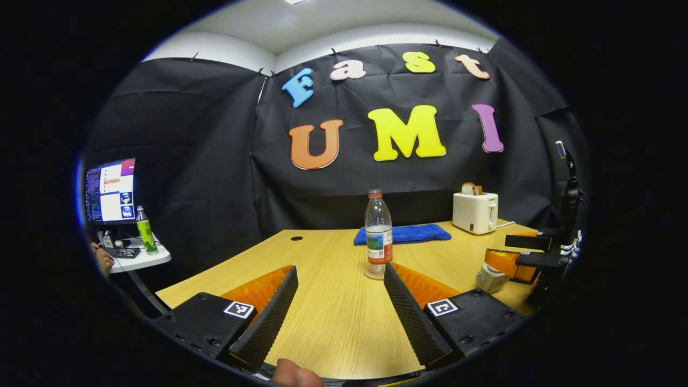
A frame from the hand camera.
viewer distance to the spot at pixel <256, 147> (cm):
87
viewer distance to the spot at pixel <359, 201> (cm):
75
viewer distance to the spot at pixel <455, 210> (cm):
58
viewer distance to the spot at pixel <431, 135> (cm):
65
